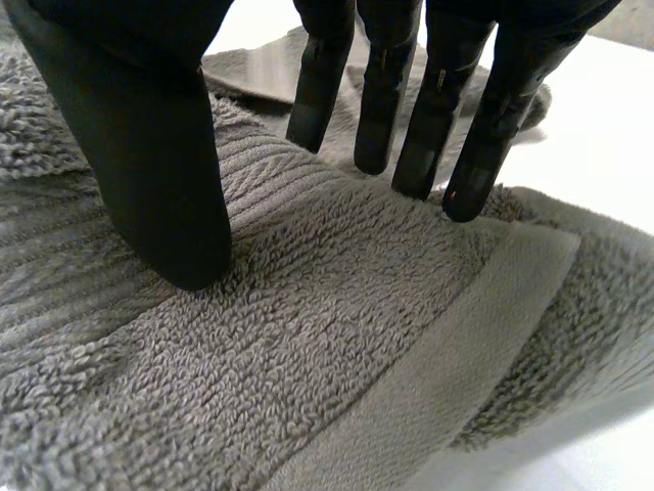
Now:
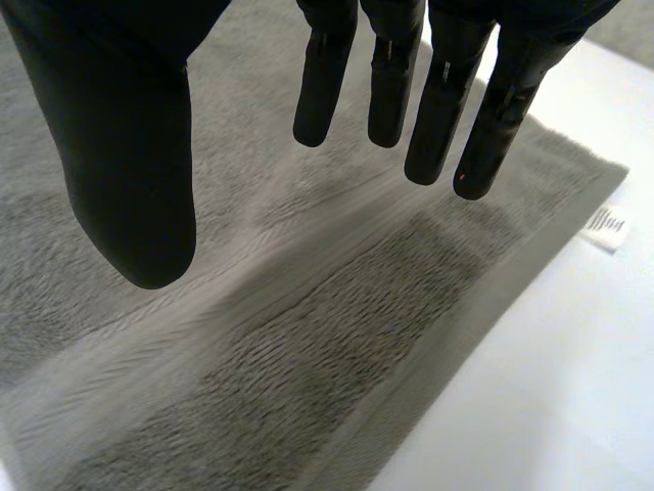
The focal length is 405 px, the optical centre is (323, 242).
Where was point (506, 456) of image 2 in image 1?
out of view
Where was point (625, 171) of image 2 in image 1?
out of view
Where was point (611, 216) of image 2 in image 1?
out of view
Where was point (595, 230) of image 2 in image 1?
out of view
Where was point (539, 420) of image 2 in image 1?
out of view
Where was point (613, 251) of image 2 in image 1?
out of view
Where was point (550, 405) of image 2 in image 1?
out of view
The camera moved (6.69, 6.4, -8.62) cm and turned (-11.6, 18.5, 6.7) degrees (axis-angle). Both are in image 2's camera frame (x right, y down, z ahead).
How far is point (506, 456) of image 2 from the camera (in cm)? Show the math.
Match in image 1: out of view, so can't triangulate
Estimated depth ≈ 16.6 cm
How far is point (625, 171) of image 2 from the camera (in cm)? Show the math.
Match in image 1: out of view, so can't triangulate
Estimated depth ≈ 31.9 cm
